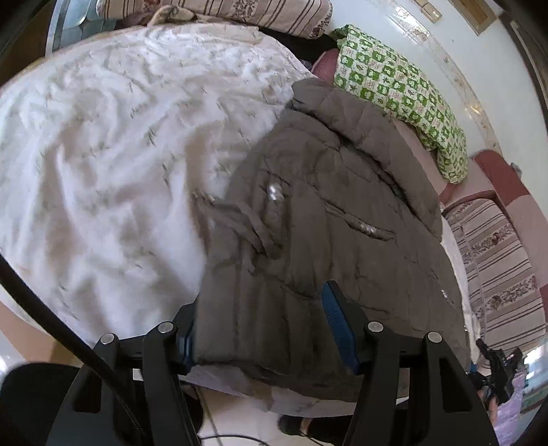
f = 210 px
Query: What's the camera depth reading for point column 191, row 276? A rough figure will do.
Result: Its depth is about 0.11 metres.
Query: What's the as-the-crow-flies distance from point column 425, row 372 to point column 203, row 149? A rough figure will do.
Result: Just about 0.20 metres.
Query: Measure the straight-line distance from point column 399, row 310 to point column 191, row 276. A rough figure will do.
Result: About 0.19 metres, straight-line.
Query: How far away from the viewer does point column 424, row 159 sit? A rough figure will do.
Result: 0.66 metres, roughly.
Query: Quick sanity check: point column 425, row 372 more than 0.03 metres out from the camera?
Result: Yes.
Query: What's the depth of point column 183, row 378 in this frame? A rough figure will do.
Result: Maybe 0.07 metres.
